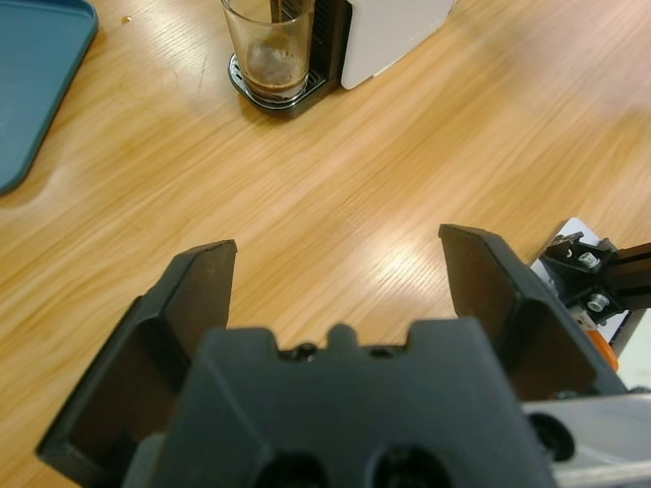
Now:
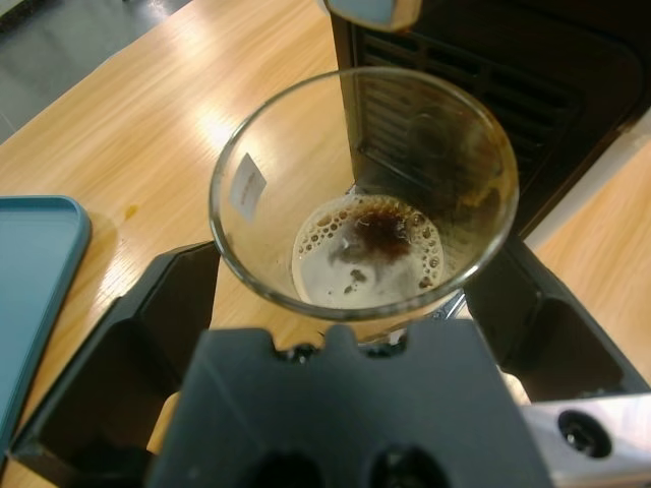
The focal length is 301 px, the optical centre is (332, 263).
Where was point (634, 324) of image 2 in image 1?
[387, 129]
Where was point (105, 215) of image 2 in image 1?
[106, 18]
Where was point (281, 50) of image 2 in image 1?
out of view
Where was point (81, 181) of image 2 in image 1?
out of view
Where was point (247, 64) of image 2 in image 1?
out of view
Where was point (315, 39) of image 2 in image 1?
out of view
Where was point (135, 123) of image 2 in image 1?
out of view
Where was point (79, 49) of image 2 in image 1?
out of view
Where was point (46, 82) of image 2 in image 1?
out of view
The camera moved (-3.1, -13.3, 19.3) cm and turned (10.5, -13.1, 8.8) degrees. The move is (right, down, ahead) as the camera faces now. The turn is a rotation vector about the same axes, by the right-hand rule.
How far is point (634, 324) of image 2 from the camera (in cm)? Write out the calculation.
Match in image 1: (387, 129)
Lens distortion: too large to triangulate
Depth by eye ≈ 14.8 cm
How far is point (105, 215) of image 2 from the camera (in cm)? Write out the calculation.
Match in image 1: (106, 18)
Lens distortion: too large to triangulate
Depth by eye ≈ 22.3 cm
